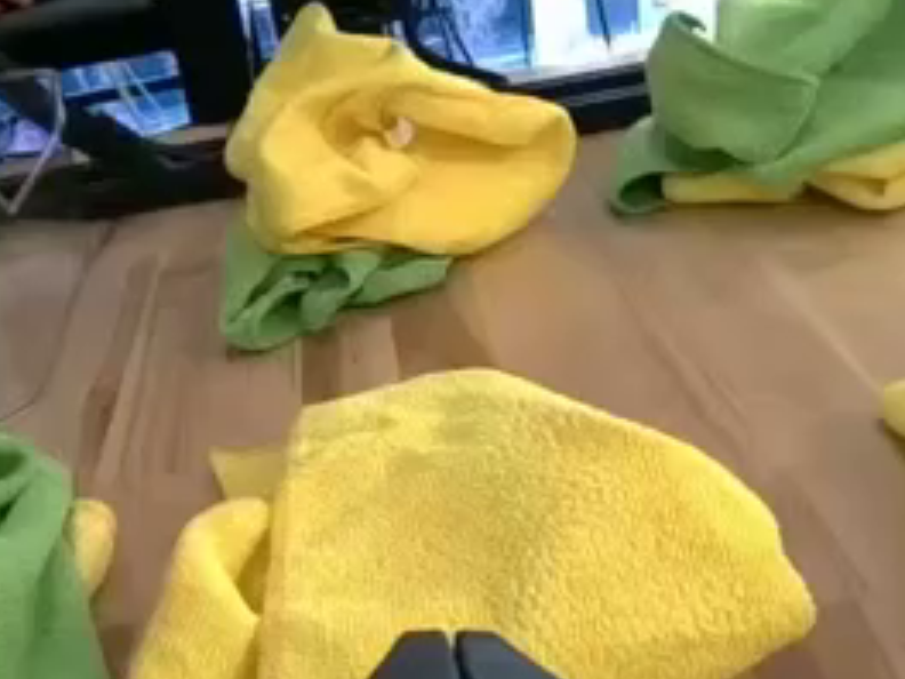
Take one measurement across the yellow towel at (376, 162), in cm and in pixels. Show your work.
Physical span ≈ 15.6 cm
Edges: (249, 109), (524, 225)
Span in pixels = √((524 - 249)² + (225 - 109)²) = 298 px
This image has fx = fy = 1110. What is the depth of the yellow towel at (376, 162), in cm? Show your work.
Depth = focal length × physical span / span in pixels = 1110 × 15.6 / 298 = 58.1 cm
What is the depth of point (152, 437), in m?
0.490
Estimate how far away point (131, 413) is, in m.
0.512
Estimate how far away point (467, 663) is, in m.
0.096
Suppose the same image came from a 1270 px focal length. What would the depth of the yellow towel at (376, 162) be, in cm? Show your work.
Depth = focal length × physical span / span in pixels = 1270 × 15.6 / 298 = 66.5 cm
